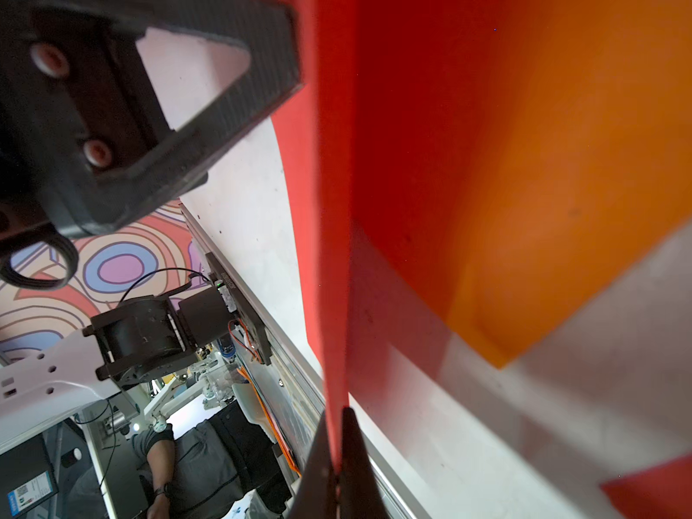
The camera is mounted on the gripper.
The distance from the camera to the point at (399, 458) is 14.9 centimeters.
In this image, the blue label near (30, 495) is behind the point at (597, 468) by roughly 55.9 centimeters.
The straight-line distance between the point at (30, 191) and the blue label near (30, 495) is 92.0 centimeters.
In terms of distance to the camera, between the point at (2, 327) and the point at (126, 211) the larger belongs to the point at (2, 327).
